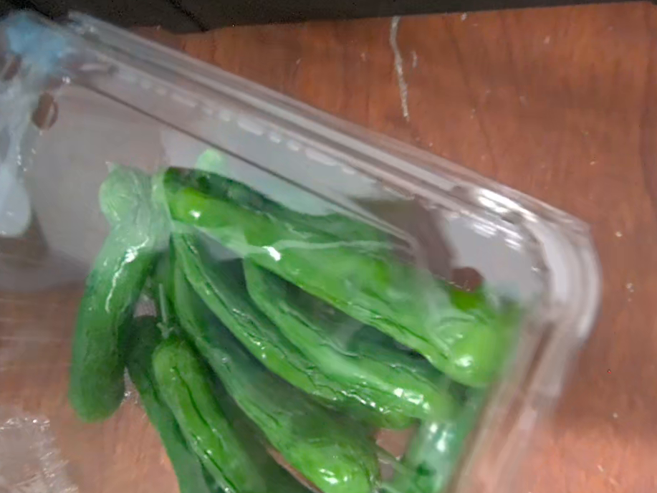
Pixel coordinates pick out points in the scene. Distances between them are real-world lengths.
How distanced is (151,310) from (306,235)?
0.238ft

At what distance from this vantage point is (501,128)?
0.526ft

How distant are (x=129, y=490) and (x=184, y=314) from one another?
0.262 feet

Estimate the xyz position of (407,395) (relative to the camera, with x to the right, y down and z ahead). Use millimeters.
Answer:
(22, 39, 130)

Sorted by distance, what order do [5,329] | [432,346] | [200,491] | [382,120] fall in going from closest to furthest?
[432,346] < [200,491] < [382,120] < [5,329]

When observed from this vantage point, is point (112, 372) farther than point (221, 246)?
Yes

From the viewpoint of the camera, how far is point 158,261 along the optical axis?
0.605 ft

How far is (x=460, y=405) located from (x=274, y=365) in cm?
5.6

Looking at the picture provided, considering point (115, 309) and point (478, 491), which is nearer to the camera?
point (478, 491)

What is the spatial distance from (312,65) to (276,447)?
13.0 centimetres

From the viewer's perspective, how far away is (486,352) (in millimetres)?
123

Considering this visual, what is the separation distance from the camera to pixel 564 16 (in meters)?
0.158

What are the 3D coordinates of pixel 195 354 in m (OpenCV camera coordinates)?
(-0.041, 0.033, 0.166)

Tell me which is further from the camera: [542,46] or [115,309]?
[115,309]

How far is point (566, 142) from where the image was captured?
0.492ft

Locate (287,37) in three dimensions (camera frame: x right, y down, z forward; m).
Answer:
(-0.013, -0.074, 0.203)

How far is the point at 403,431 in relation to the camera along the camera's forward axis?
0.140 metres

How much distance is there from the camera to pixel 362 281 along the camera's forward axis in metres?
0.138

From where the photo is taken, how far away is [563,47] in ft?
0.512

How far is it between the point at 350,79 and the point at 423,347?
0.102 m

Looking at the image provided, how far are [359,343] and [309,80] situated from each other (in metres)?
0.102

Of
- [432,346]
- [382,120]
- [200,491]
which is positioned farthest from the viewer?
[382,120]

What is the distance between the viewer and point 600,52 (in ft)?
0.493
